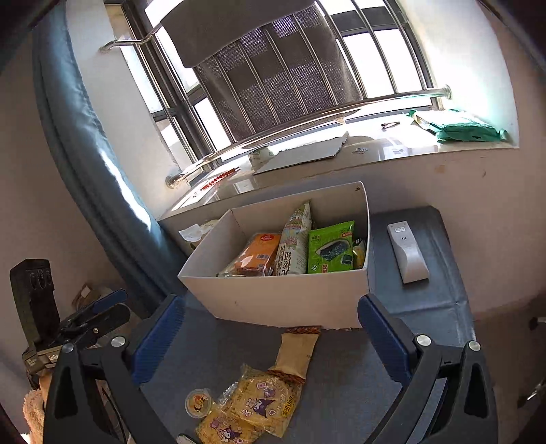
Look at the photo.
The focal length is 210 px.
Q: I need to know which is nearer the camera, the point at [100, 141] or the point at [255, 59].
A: The point at [100, 141] is closer to the camera.
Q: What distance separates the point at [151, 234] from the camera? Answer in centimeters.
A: I'd say 65.6 centimetres.
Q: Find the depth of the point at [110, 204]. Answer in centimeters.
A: That's 55.9 centimetres.
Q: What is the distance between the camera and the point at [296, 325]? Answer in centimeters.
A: Around 28.8 centimetres.
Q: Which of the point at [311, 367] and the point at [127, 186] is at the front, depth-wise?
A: The point at [311, 367], I think.
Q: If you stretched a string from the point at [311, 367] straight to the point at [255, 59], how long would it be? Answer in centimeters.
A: I'd say 98.1 centimetres.
